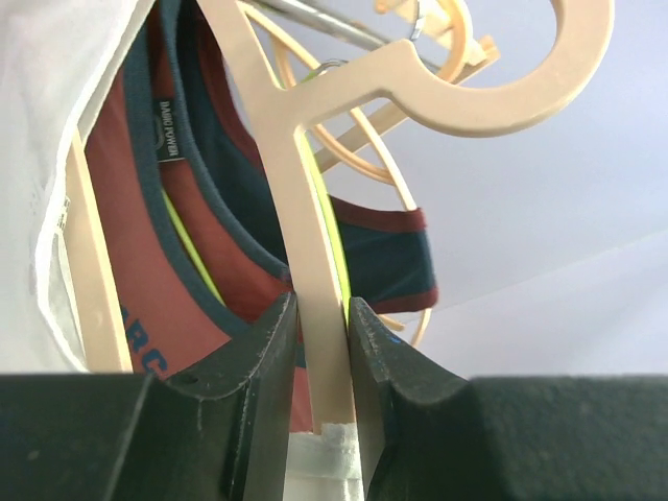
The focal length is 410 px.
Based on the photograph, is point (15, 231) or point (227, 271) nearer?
point (15, 231)

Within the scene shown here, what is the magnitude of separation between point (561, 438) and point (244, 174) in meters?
0.308

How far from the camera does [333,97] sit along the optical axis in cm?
14.6

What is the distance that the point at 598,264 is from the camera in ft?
2.765

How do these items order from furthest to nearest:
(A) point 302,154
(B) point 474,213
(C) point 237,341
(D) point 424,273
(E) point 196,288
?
(B) point 474,213, (D) point 424,273, (E) point 196,288, (A) point 302,154, (C) point 237,341

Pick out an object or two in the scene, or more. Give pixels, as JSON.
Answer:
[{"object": "beige wooden hanger", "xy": [314, 240]}]

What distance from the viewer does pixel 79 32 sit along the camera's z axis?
0.172m

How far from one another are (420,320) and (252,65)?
0.872ft

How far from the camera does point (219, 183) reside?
0.315 metres

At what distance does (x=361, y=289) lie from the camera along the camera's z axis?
1.138ft

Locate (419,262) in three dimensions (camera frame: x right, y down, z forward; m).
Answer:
(0.074, 0.007, 0.326)

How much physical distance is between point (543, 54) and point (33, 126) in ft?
1.753

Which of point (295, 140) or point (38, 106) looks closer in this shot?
point (295, 140)

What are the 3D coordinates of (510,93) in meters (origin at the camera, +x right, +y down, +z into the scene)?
(0.058, -0.051, 0.128)

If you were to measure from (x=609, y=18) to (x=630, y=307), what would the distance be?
83.5 centimetres

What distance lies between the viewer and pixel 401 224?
0.313 m

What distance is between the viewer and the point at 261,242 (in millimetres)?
330

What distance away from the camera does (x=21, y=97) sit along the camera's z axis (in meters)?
0.176
